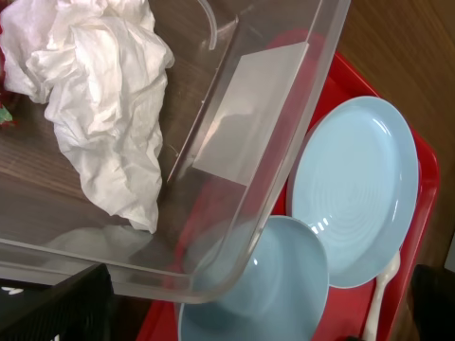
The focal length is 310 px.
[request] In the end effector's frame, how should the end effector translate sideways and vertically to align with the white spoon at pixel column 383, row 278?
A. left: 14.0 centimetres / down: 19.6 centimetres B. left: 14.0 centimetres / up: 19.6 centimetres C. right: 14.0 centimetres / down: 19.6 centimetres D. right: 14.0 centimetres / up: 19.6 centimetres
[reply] C.
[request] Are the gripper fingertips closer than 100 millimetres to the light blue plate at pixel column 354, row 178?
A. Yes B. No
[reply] B.
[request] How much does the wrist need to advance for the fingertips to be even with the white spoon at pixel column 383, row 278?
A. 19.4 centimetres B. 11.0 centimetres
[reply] A.
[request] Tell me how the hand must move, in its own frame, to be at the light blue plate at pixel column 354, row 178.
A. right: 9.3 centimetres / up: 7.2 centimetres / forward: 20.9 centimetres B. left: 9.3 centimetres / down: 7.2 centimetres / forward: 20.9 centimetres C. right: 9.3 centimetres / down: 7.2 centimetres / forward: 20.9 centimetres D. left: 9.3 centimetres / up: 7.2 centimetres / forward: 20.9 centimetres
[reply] C.
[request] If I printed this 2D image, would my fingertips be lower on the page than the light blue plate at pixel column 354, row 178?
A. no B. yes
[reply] B.
